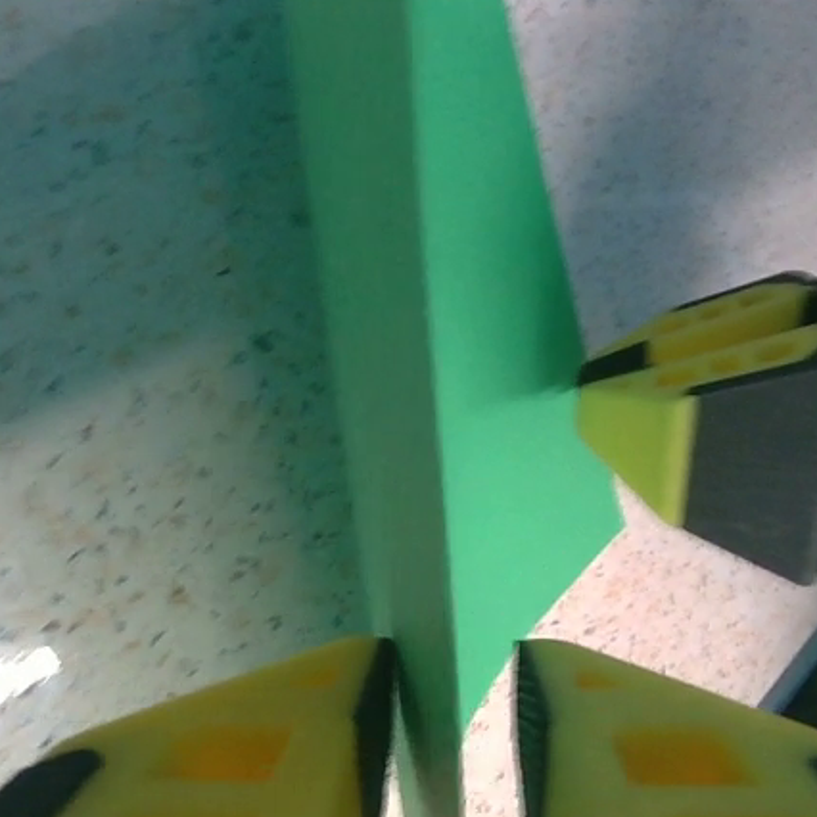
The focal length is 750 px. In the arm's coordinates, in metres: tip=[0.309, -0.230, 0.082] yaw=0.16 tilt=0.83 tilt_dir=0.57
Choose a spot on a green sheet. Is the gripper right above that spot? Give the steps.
Green sheet: at (484, 505)
Spot straight below the gripper: (187, 530)
Offset right in the picture ~ 0.085 m
Offset up in the picture ~ -0.015 m (measured parallel to the ground, though from here the point appears above the landing spot)
Picture right, in the arm's axes = (cos(yaw), sin(yaw)) = (cos(0.16), sin(0.16)) = (0.987, 0.159)
Picture up, in the arm's axes = (-sin(yaw), cos(yaw)) = (-0.159, 0.987)
Move = offset right * picture right + offset up * picture up = 0.085 * (0.987, 0.159) + (-0.015) * (-0.159, 0.987) = (0.086, -0.001) m
Target = tip + move = (0.309, -0.230) + (0.086, -0.001) = (0.395, -0.231) m
Length of the move = sqrt(0.086**2 + (-0.001)**2) = 0.086 m
Lined up (within 0.02 m)? 0.086 >= 0.02, so no
